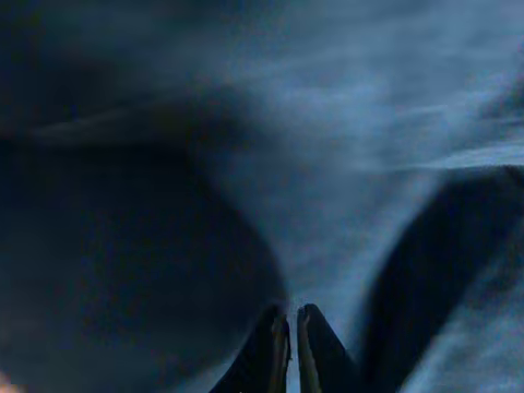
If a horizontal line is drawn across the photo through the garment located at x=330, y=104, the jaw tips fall below it.
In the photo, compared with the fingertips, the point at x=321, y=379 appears lower.
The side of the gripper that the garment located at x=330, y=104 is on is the right.
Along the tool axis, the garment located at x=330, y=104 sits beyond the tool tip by 7.5 centimetres.
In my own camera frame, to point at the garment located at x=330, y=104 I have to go up.
